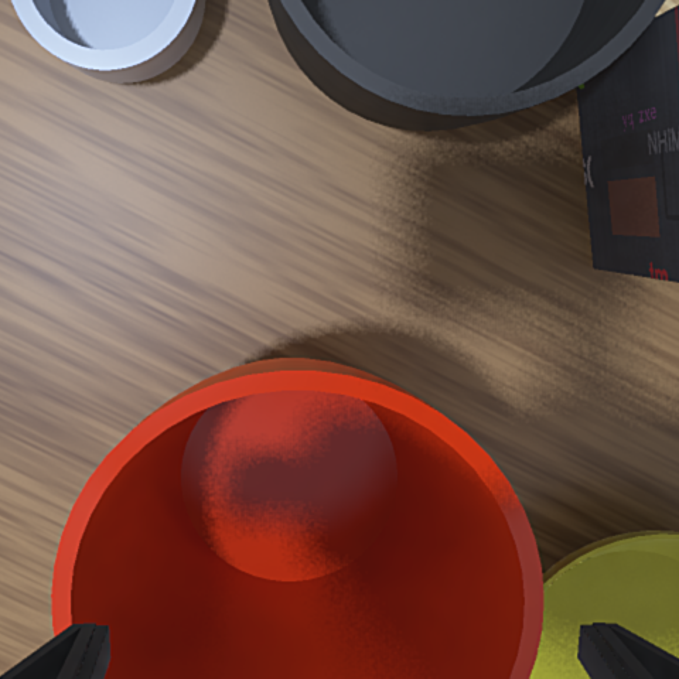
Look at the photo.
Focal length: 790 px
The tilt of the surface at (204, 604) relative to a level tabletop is 79°.
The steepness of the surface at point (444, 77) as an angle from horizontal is 0°.
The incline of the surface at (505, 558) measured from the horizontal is 85°.
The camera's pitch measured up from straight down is 10°.
